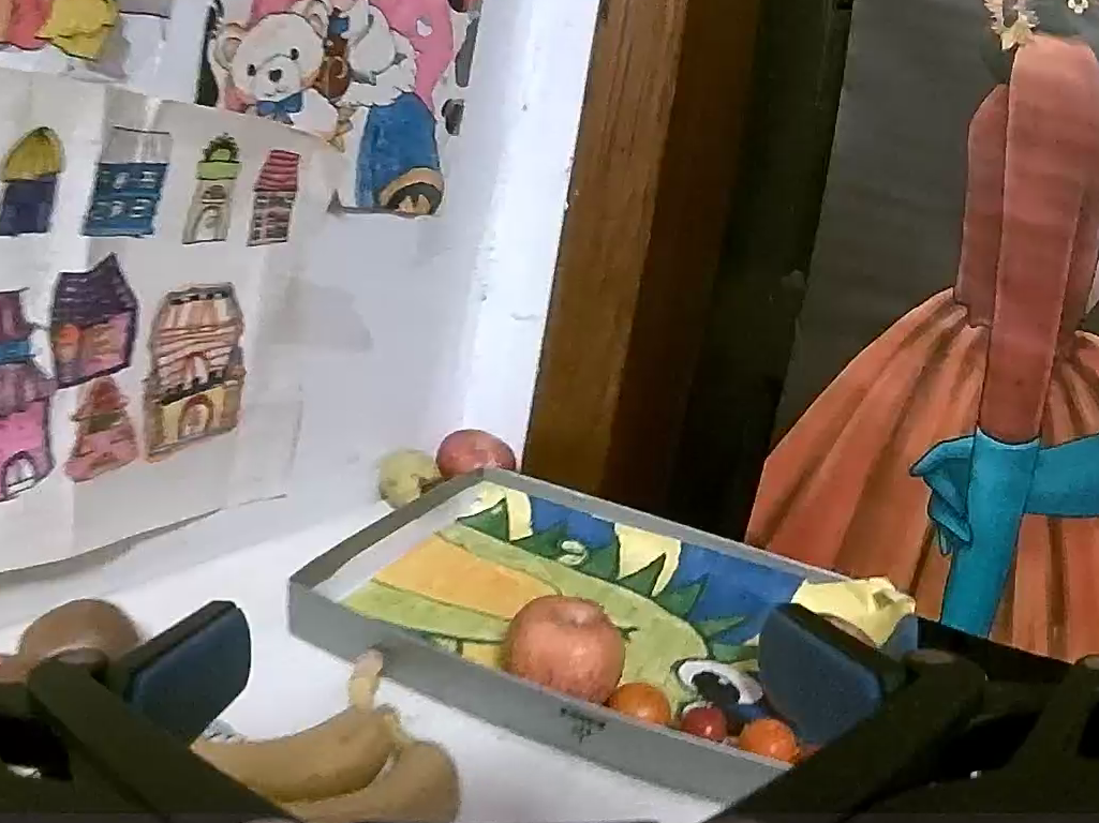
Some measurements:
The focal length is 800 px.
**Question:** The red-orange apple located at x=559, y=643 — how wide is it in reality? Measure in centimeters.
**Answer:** 6.2 centimeters.

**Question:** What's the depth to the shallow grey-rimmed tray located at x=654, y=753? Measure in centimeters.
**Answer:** 35.4 centimeters.

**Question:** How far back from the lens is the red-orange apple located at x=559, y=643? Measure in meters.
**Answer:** 0.388 meters.

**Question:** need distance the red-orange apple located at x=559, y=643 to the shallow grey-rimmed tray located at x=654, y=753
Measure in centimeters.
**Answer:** 7.4 centimeters.

